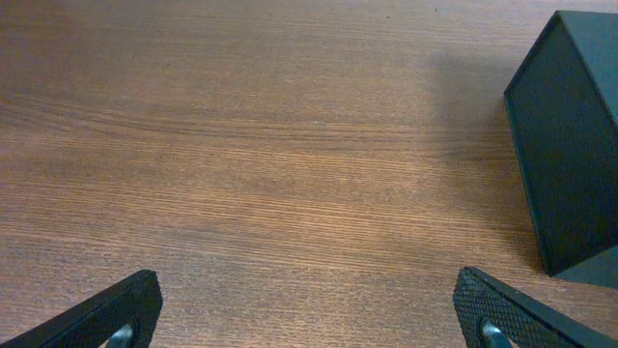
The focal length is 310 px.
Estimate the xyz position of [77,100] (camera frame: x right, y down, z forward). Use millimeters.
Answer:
(-231, -74, 309)

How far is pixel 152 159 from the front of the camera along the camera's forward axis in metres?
0.266

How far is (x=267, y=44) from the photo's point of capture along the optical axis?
358mm

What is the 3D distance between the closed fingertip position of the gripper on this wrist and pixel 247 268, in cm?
12.7

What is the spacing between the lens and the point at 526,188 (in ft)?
0.787

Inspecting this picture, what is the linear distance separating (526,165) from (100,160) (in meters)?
0.349

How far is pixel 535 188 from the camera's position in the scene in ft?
0.746

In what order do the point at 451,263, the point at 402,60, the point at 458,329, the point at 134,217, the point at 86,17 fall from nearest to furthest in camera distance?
1. the point at 458,329
2. the point at 451,263
3. the point at 134,217
4. the point at 402,60
5. the point at 86,17

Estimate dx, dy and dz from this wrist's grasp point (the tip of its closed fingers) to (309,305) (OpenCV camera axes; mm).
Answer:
(1, 49, 103)

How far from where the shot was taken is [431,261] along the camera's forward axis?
0.700ft

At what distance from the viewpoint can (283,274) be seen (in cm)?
21.0

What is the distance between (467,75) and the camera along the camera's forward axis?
1.060 feet

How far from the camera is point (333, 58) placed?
34.2cm

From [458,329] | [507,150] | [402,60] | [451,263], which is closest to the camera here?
[458,329]

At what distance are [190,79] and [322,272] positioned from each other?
0.239 m

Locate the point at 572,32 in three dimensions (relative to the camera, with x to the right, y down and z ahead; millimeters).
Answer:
(185, -100, 219)

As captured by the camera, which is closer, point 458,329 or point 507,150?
point 458,329

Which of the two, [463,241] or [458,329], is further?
[463,241]

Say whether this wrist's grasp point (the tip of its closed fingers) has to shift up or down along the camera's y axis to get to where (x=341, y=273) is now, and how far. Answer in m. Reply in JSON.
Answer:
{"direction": "down", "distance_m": 0.032}

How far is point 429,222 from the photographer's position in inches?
9.03

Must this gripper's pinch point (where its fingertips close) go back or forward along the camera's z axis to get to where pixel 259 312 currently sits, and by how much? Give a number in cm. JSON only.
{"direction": "forward", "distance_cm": 10.1}

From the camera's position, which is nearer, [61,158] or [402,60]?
[61,158]

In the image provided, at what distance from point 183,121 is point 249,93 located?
0.224 ft

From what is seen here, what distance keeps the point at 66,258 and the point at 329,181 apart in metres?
0.197

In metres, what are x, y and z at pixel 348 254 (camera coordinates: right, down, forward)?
(0.027, 0.055, 0.217)

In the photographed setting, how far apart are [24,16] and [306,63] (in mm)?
374

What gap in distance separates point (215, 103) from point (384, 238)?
0.658ft
